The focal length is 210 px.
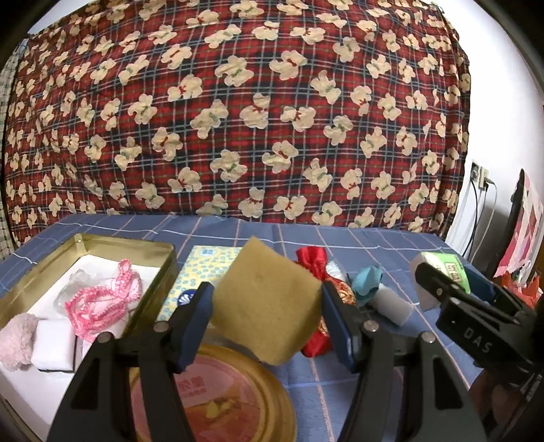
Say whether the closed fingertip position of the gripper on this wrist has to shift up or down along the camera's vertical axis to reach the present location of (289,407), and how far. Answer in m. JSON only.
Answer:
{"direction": "down", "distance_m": 0.073}

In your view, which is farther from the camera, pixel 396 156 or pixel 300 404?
pixel 396 156

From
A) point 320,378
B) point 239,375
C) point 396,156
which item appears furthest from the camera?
point 396,156

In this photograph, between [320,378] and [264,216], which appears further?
[264,216]

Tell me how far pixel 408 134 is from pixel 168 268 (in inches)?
23.28

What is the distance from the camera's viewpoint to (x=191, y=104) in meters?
0.337

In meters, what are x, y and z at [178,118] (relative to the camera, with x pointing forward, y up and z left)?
(0.347, 0.230, 0.176)

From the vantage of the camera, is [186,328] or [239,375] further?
[239,375]

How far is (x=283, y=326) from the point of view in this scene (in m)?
0.103

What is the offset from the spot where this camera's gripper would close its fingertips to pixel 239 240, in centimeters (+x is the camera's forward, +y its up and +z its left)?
(25.0, 1.9, 4.9)

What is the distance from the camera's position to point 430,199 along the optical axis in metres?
0.483

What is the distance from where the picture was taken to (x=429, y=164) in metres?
0.440

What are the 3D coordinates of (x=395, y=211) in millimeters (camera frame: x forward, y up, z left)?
(495, 58, -358)

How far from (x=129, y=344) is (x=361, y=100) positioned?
1.752 ft

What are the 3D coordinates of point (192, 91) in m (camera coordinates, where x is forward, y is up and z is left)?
(0.325, 0.280, 0.146)

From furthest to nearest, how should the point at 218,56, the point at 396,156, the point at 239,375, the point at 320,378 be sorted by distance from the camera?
the point at 396,156, the point at 218,56, the point at 320,378, the point at 239,375

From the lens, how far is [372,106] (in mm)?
376

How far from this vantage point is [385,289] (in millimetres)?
226

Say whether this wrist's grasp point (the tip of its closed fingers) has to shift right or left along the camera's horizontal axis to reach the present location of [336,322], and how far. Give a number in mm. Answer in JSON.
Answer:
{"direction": "right", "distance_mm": 32}

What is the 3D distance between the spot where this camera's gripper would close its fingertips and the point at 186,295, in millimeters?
77

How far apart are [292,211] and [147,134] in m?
0.376

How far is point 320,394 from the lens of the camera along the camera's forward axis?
13.1cm

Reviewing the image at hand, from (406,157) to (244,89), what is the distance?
1.395ft

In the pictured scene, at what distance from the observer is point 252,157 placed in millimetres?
410

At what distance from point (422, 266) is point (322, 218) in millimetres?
372

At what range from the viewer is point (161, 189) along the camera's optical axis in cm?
41.9

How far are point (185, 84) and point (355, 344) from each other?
1.531 ft
